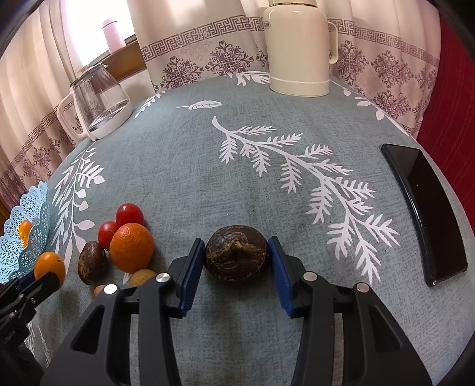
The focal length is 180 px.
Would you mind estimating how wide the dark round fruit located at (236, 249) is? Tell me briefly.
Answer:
Probably around 3.7 centimetres.
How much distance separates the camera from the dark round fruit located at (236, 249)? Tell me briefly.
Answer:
About 10.1 centimetres from the camera.
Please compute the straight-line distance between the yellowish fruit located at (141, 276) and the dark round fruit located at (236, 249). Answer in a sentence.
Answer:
The distance is about 6.8 centimetres.
